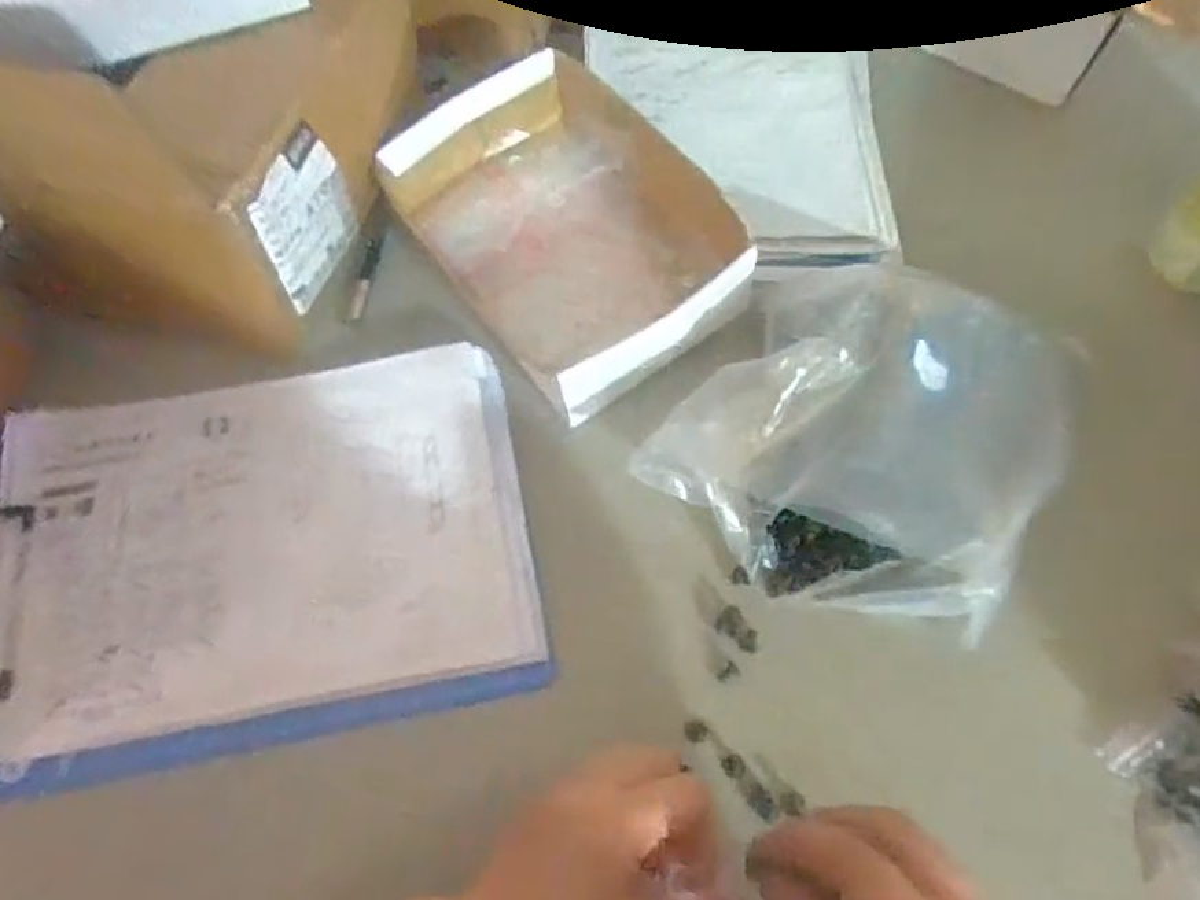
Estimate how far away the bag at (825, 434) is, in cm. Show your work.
Endpoints: (651, 433), (1000, 605)
Real size ~ 22.9 cm
Apparent size = sqrt((1000 - 651)**2 + (605 - 433)**2) = 389 px
Focal length ~ 850 px
Depth = focal length * real size / apparent size = 850 * 22.9 / 389 = 50.0 cm
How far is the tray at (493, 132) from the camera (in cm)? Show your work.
Endpoints: (470, 86), (684, 353)
Real size ~ 22.4 cm
Apparent size = sqrt((684 - 470)**2 + (353 - 86)**2) = 342 px
Depth = focal length * real size / apparent size = 850 * 22.4 / 342 = 55.7 cm
